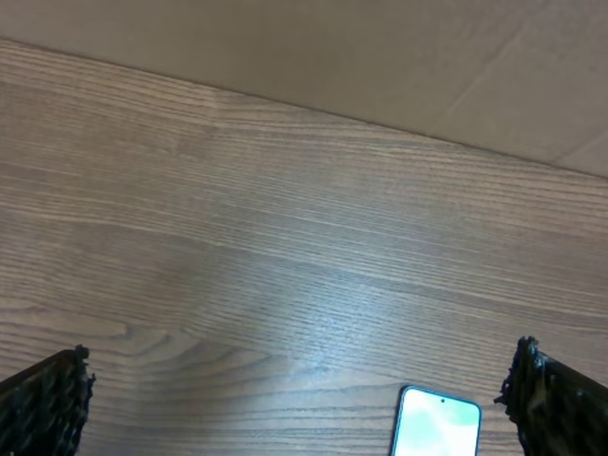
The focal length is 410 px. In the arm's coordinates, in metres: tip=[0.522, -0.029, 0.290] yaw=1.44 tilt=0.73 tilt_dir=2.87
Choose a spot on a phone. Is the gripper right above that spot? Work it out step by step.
Phone: pixel (438, 422)
Spot straight below the gripper: (244, 347)
Gap right in the image ~ 0.177 m
Gap up in the image ~ -0.063 m
Image right, in the arm's axes = (cos(yaw), sin(yaw)) = (cos(1.44), sin(1.44)) = (0.130, 0.991)
Image up, in the arm's axes = (-sin(yaw), cos(yaw)) = (-0.991, 0.130)
Move = gap right * image right + gap up * image up = 0.177 * (0.130, 0.991) + (-0.063) * (-0.991, 0.130) = (0.085, 0.167) m
New position = tip + move = (0.522, -0.029) + (0.085, 0.167) = (0.607, 0.138) m
Length of the move = sqrt(0.085**2 + 0.167**2) = 0.187 m
Lined up (within 0.02 m)? 0.187 >= 0.02, so no
